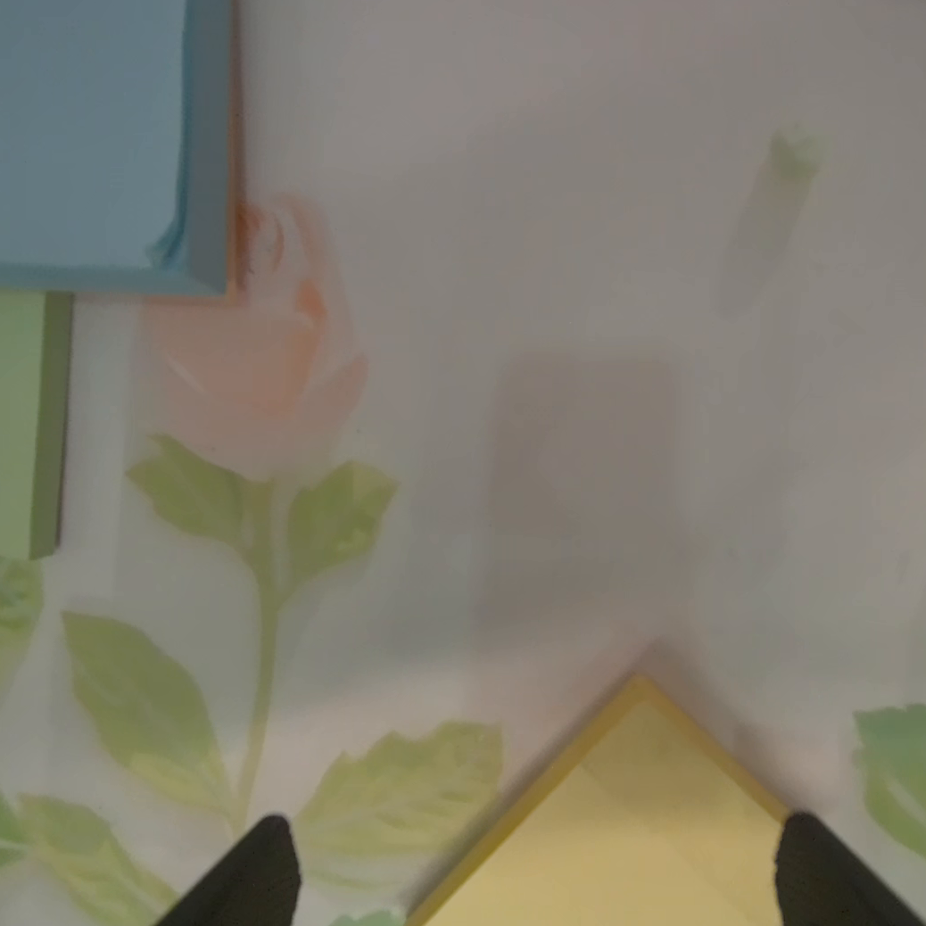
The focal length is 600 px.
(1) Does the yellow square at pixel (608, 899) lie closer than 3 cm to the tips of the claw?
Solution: No
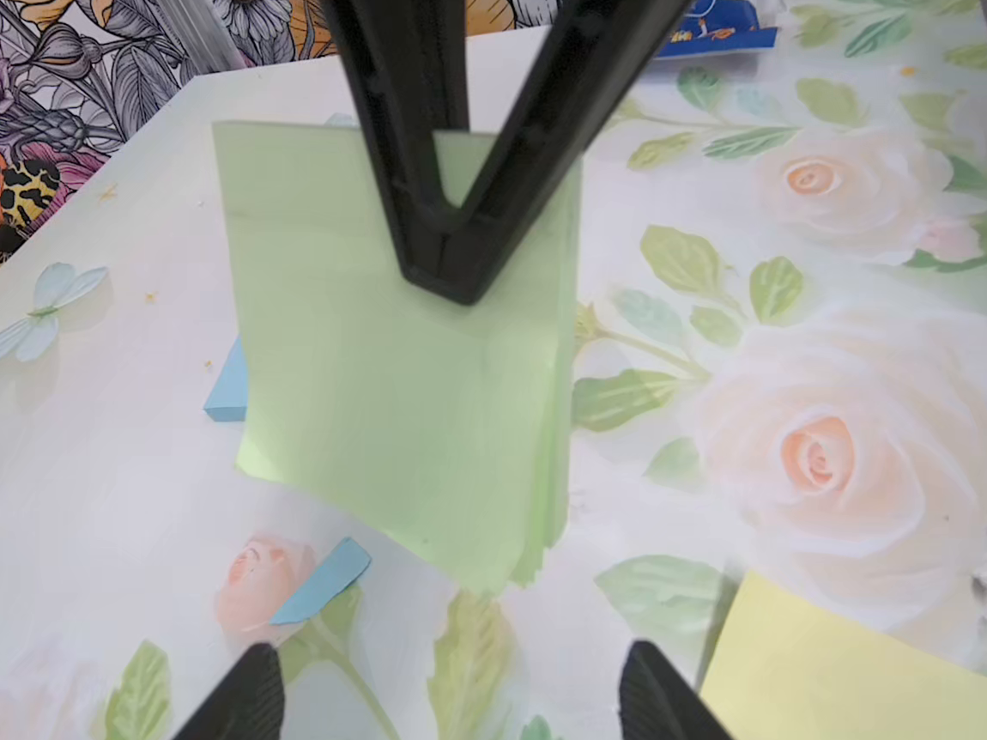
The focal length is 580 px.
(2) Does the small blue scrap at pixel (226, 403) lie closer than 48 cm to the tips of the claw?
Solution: Yes
